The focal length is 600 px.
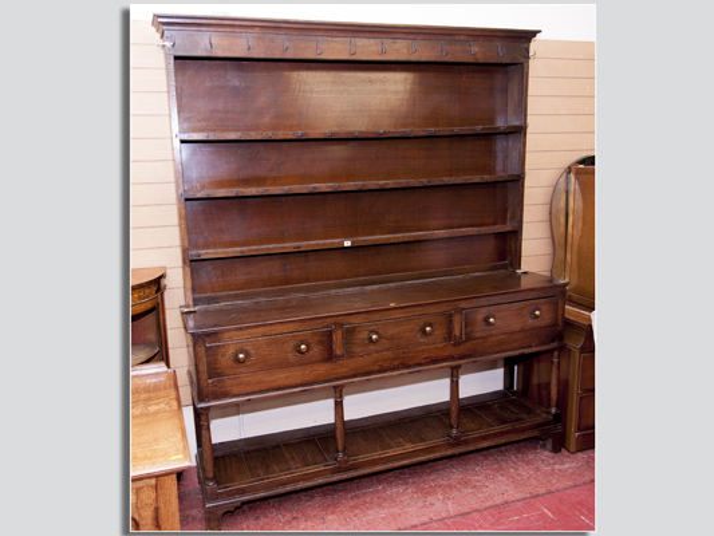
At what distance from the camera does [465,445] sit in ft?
10.3

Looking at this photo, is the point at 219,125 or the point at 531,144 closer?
the point at 219,125

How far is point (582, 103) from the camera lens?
3650 mm

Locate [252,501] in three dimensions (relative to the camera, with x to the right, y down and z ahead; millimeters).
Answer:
(-489, 1094, 2821)

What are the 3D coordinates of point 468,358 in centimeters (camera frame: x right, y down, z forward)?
(55, 45, 299)

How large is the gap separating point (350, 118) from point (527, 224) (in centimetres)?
134

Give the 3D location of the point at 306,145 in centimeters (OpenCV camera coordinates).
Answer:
(-26, -62, 306)

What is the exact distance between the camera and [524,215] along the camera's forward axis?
146 inches

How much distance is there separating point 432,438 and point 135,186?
197 cm

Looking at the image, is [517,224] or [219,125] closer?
[219,125]

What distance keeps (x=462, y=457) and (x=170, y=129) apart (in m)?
2.28

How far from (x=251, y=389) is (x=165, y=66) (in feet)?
5.12

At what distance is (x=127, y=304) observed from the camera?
5.20 feet

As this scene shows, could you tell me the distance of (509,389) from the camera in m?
3.83

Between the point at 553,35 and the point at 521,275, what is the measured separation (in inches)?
55.7

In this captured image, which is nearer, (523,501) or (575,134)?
(523,501)

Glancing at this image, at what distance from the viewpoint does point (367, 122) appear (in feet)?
10.3

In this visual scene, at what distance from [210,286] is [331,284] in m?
0.62

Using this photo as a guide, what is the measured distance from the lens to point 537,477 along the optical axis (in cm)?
311

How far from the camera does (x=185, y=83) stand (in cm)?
280

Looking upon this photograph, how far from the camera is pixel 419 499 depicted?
2.92m
